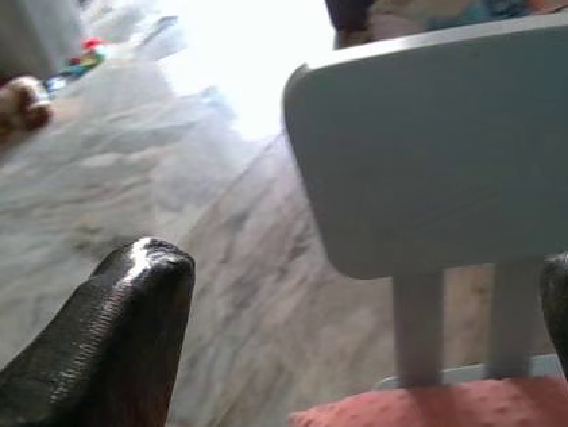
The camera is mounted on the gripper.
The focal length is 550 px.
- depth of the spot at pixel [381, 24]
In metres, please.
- 1.272 m.
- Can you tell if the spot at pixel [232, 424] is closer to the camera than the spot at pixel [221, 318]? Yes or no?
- Yes.
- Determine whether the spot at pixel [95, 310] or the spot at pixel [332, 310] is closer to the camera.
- The spot at pixel [95, 310].
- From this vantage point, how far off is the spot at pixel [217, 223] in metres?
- 1.203 m.
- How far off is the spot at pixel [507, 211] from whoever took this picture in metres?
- 0.422 m.
